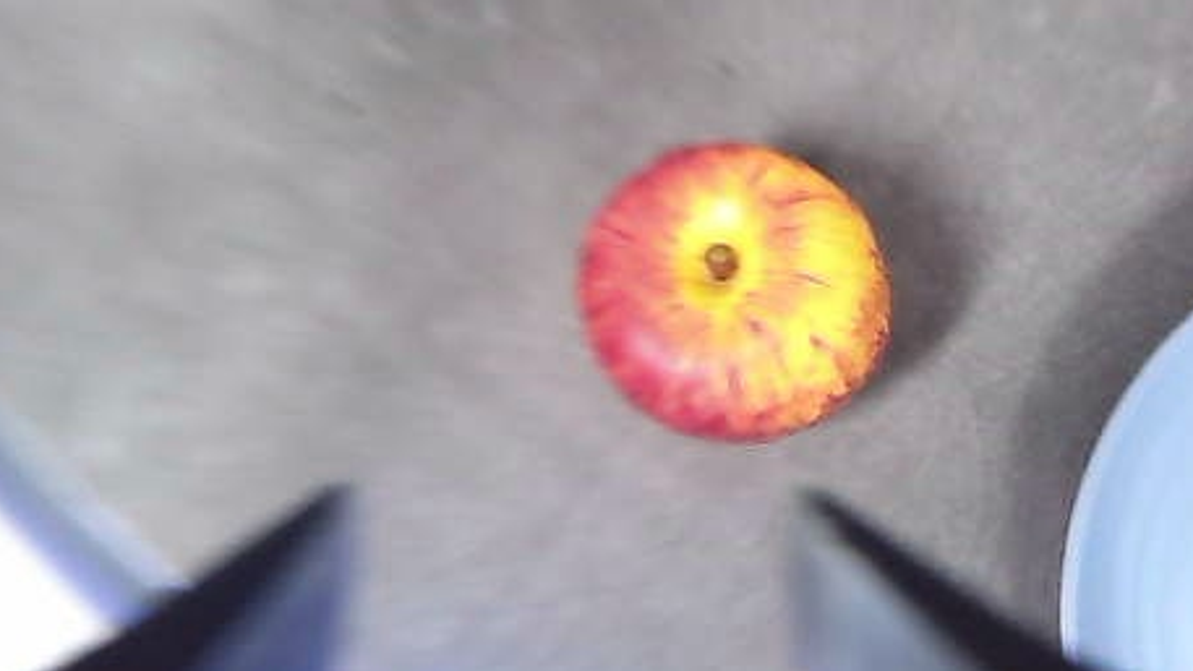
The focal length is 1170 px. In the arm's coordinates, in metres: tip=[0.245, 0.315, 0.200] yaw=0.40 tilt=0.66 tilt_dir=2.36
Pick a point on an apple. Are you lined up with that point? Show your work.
Apple: at (732, 293)
Going straight down, the gripper lands at: (774, 546)
Offset right in the image ~ 0.000 m
Offset up in the image ~ 0.053 m
Image right, in the arm's axes = (cos(yaw), sin(yaw)) = (cos(0.40), sin(0.40)) = (0.921, 0.389)
Image up, in the arm's axes = (-sin(yaw), cos(yaw)) = (-0.389, 0.921)
Move = offset right * image right + offset up * image up = 0.000 * (0.921, 0.389) + 0.053 * (-0.389, 0.921) = (-0.021, 0.049) m
Target = tip + move = (0.245, 0.315) + (-0.021, 0.049) = (0.224, 0.364) m
Distance to move = sqrt((-0.021)**2 + 0.049**2) = 0.053 m
Lined up (within 0.02 m)? 0.053 >= 0.02, so no
